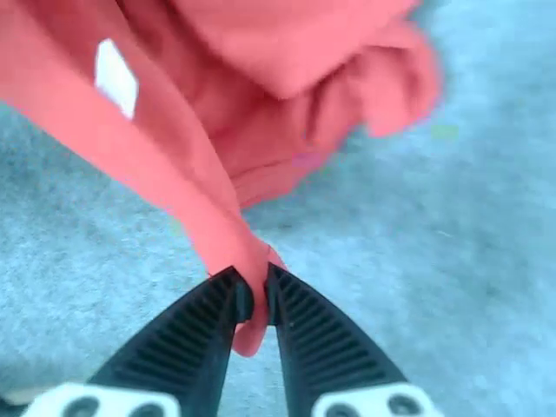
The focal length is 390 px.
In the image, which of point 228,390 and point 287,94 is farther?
point 228,390

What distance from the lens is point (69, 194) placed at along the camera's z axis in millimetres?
215

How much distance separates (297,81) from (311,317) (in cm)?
12.0

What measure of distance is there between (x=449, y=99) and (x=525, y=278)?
0.129 m

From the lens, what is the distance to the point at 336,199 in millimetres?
224

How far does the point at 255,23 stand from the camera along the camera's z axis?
17.2cm

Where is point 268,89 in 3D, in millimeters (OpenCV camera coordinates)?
(-9, -58, 189)

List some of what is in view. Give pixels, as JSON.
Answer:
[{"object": "small white tag", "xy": [115, 76]}]

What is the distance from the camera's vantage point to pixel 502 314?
10.20 inches

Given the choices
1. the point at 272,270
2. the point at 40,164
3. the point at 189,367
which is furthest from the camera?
the point at 40,164

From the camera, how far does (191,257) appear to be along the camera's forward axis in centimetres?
23.3

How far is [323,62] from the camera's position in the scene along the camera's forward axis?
0.597ft

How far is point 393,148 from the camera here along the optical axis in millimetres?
214

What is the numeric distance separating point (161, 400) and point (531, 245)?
24.3 cm

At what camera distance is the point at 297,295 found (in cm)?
11.5

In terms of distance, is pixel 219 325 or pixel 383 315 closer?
pixel 219 325

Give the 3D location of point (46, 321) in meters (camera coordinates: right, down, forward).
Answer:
(-0.148, 0.069, 0.243)

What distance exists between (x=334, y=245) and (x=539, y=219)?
0.408 ft
